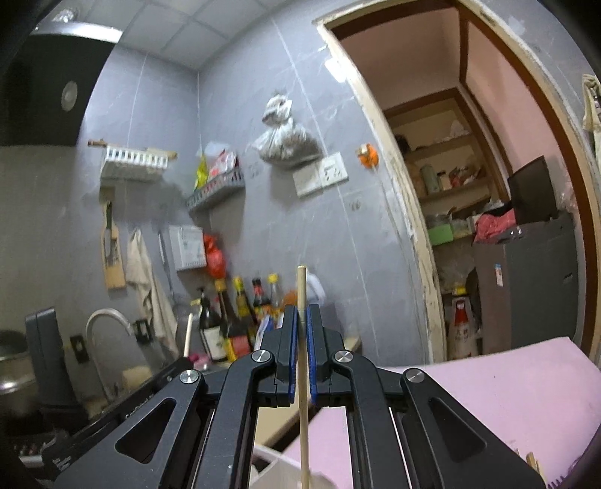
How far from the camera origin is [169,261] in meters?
0.746

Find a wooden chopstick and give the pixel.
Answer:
[301, 290]

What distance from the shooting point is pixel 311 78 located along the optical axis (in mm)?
664

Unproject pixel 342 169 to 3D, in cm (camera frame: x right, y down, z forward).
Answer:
(13.0, -23.8, 63.5)

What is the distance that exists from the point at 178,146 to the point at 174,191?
0.242 m

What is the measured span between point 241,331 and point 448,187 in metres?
1.766

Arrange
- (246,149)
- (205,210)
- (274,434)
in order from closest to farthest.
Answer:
(274,434), (246,149), (205,210)

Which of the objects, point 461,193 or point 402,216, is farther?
point 461,193

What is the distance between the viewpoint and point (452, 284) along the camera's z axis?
153.2cm

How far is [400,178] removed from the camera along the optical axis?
1.864 ft

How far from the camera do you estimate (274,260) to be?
2.585 ft

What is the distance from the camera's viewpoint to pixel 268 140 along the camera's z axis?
65.8cm

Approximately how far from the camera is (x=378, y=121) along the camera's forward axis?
1.898ft

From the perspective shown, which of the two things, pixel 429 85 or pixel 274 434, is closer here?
pixel 274 434

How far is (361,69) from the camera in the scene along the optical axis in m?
1.433

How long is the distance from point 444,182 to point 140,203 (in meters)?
1.960

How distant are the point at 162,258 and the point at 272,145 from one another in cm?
54.1

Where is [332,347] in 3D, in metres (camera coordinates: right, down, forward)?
(0.014, 0.038, 0.085)

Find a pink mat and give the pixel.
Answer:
(507, 395)
